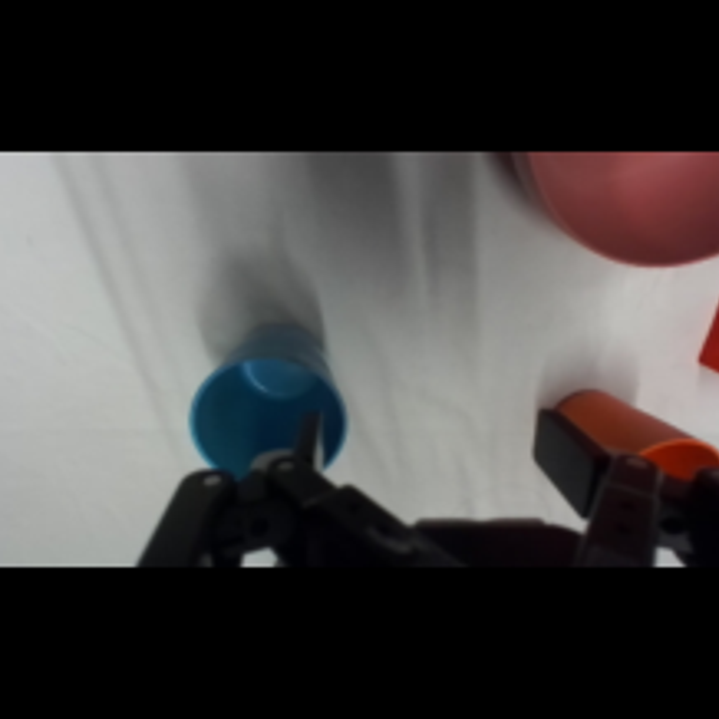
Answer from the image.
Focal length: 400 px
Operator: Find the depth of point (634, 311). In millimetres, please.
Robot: Approx. 285 mm
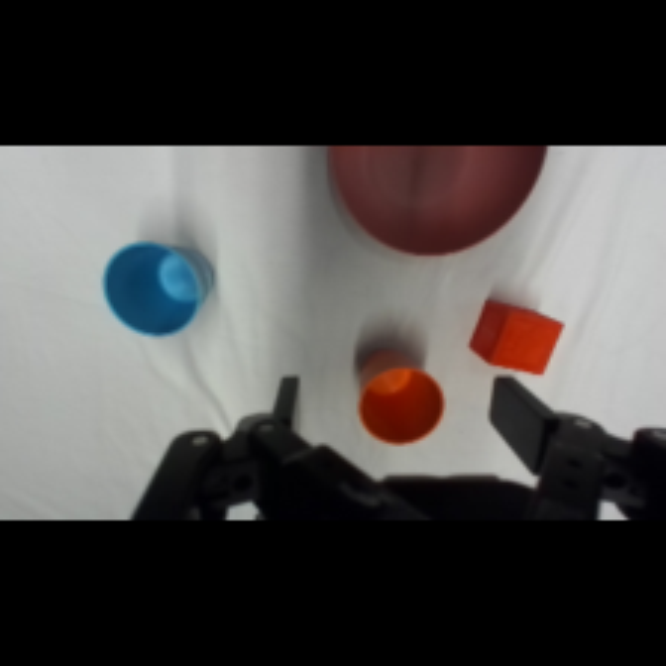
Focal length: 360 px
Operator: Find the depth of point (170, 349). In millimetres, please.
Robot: Approx. 398 mm
